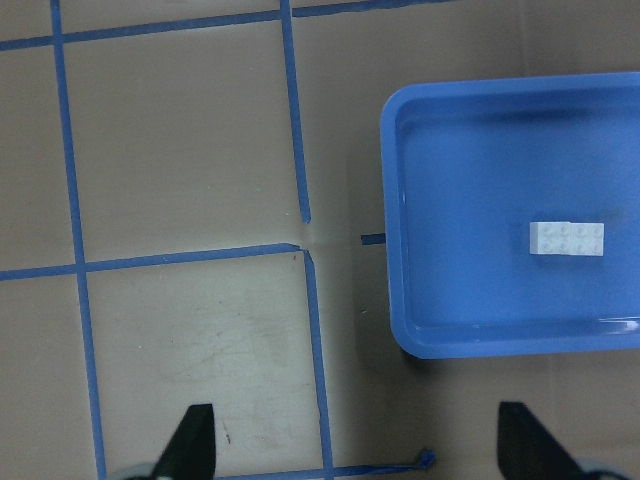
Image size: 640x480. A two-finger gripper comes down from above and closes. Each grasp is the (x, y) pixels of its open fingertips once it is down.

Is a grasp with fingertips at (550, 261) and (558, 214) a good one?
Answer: Yes

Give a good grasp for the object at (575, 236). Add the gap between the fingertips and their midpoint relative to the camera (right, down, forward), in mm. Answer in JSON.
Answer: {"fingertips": [[560, 264], [562, 212]], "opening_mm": 52, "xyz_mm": [242, -4, 470]}

